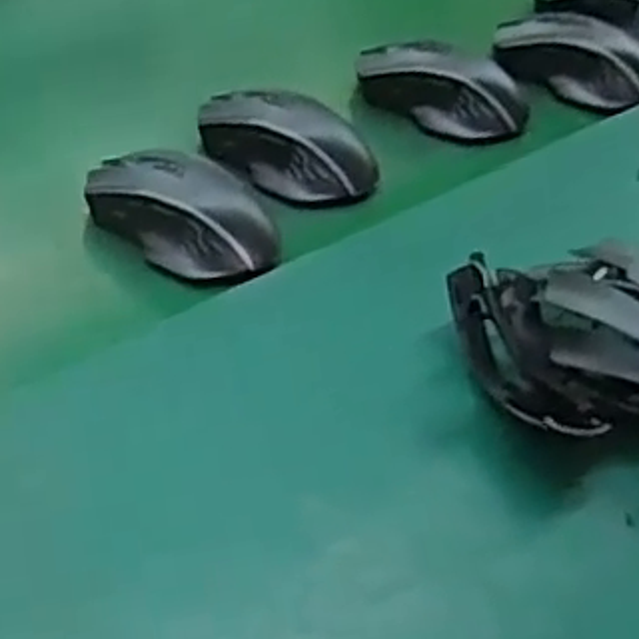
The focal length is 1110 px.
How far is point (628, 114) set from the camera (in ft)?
2.68

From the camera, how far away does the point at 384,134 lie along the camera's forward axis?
2.522 ft

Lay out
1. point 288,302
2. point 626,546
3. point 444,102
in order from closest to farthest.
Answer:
point 626,546 < point 288,302 < point 444,102

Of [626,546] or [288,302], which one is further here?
[288,302]

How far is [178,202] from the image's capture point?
1.989ft

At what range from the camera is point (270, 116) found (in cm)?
69.5

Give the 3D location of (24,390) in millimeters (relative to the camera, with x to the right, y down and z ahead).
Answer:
(-150, 36, 550)

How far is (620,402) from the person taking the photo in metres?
0.57

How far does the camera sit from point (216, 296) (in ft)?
2.02

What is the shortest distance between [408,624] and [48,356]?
0.24 m

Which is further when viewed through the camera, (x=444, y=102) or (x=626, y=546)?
(x=444, y=102)

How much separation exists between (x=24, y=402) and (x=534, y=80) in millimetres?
479

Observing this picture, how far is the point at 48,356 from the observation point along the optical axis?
0.58 metres

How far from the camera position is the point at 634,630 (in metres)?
0.49

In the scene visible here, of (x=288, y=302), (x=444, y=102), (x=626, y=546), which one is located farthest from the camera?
(x=444, y=102)

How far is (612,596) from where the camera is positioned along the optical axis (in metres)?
0.50

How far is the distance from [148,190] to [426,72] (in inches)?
9.14

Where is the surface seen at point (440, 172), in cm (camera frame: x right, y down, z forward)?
(7.8, -9.7, 75.5)

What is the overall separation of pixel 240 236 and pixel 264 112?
115 mm

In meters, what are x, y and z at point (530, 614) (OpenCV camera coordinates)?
(0.088, 0.125, 0.482)

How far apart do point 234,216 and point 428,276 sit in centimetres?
11.2

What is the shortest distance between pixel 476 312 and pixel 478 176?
0.20 m
